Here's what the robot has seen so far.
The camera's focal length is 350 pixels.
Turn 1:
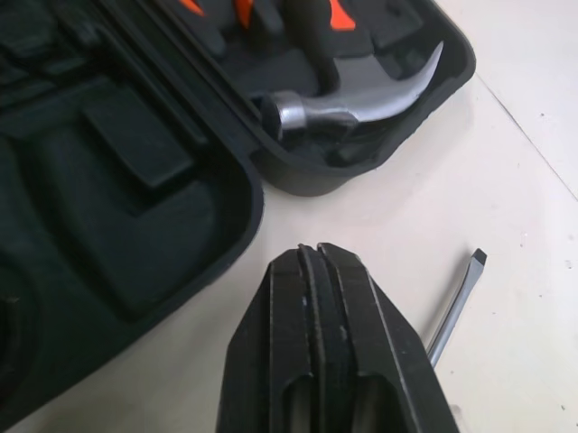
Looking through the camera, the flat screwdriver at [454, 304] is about 16.3 centimetres away.
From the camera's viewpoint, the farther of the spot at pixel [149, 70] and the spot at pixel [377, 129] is the spot at pixel [377, 129].
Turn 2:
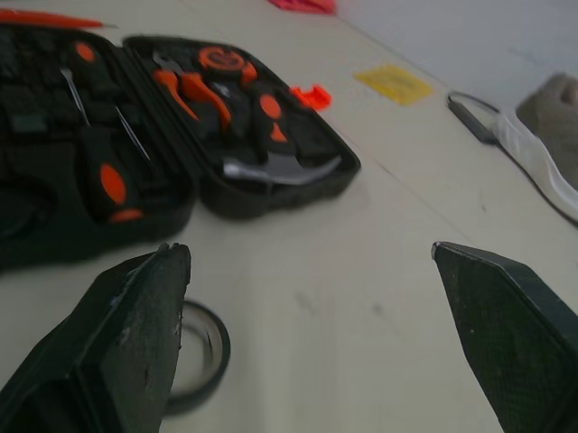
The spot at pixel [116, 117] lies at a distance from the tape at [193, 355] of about 18.6 centimetres.
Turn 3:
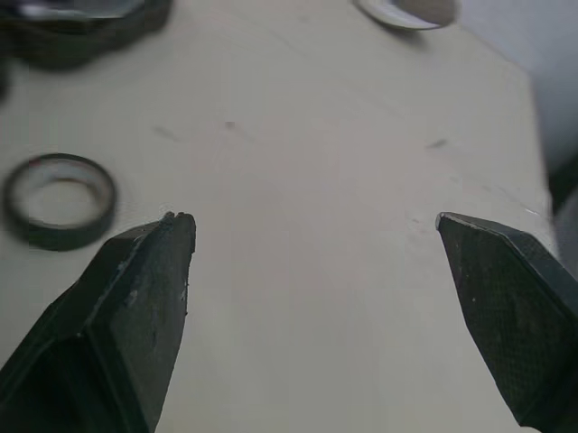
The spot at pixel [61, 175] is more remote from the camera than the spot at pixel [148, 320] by 13.5 centimetres.
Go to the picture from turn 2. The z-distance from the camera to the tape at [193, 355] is 17.4 centimetres.
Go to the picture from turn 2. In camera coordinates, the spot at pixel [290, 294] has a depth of 22.3 centimetres.
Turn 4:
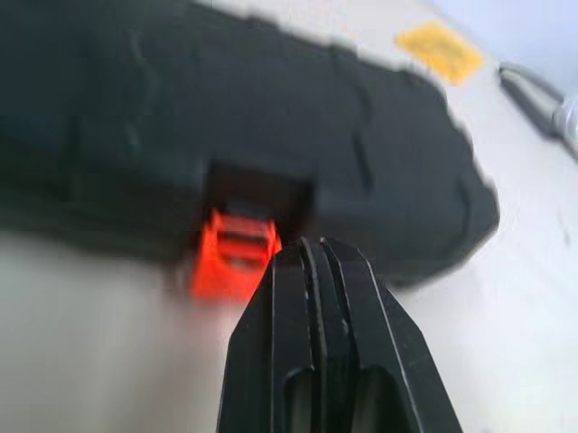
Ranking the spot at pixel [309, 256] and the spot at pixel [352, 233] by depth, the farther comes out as the spot at pixel [352, 233].
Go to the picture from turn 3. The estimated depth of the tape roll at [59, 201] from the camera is 19.5 centimetres.
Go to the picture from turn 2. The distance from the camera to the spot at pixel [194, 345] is 17.7 centimetres.
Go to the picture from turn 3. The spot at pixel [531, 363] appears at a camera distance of 6.3 centimetres.
